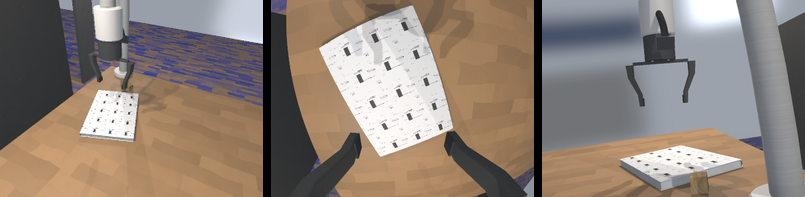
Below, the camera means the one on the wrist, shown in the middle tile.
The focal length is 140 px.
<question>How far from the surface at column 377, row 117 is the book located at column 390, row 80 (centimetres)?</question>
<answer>roughly 7.0 centimetres</answer>
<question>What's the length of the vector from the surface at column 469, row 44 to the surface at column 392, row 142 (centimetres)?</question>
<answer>roughly 24.8 centimetres</answer>
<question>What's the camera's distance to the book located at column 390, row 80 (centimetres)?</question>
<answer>roughly 22.7 centimetres</answer>
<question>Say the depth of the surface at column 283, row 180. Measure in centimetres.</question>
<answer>roughly 36.0 centimetres</answer>
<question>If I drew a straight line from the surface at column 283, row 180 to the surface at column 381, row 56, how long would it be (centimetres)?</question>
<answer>roughly 65.5 centimetres</answer>
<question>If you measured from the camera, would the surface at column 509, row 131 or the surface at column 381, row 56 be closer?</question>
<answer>the surface at column 381, row 56</answer>
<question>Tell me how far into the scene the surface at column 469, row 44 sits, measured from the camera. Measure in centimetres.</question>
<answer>roughly 23.3 centimetres</answer>
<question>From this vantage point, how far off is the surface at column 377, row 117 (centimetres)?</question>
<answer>roughly 24.7 centimetres</answer>
